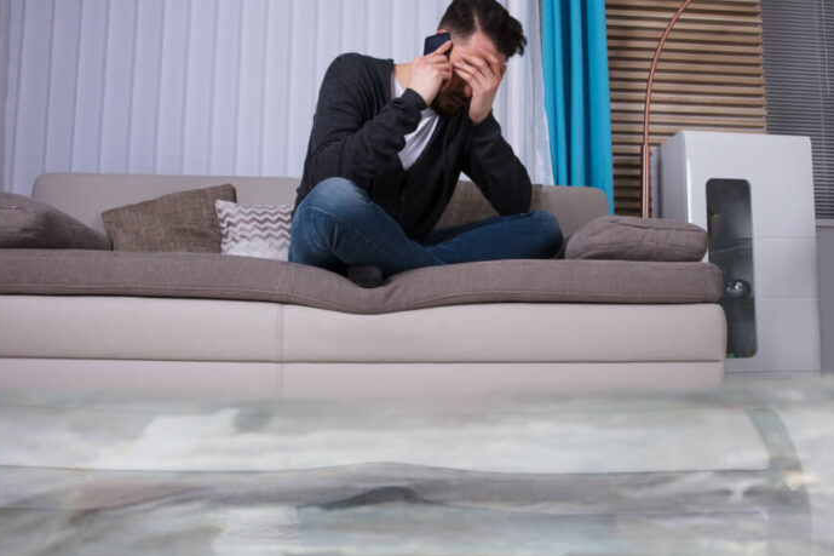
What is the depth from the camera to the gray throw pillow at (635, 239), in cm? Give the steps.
Edge pixels: (566, 240), (707, 244)
Actual size parallel to the image plane: about 35.1 cm
Size in pixels = sqrt((707 - 566)^2 + (244 - 240)^2) = 141 px
Focal length: about 650 px
Distance = focal length * actual size / size in pixels = 650 * 35.1 / 141 = 161.8 cm
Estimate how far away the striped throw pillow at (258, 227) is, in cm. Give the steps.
Edge pixels: (219, 229), (290, 229)
Actual size parallel to the image plane: about 23.1 cm
Size in pixels = 290 - 219 = 71 px
Distance = focal length * actual size / size in pixels = 650 * 23.1 / 71 = 211.5 cm
